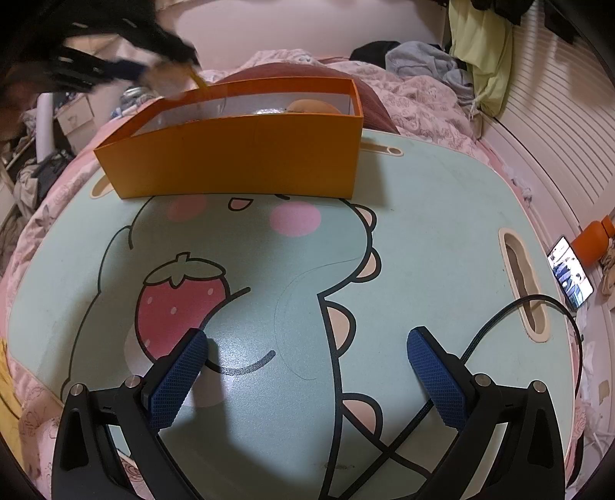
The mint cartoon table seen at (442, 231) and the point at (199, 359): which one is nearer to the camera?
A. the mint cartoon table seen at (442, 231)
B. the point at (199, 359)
B.
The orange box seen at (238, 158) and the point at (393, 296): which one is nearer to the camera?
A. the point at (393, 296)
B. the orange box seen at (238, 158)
A.
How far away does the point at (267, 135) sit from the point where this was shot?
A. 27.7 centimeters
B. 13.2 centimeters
B.
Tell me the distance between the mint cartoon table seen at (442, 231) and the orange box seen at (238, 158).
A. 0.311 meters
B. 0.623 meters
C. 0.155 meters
C.
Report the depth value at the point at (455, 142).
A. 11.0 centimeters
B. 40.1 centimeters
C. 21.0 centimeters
B.
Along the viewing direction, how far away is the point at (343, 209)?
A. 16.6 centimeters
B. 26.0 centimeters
A.
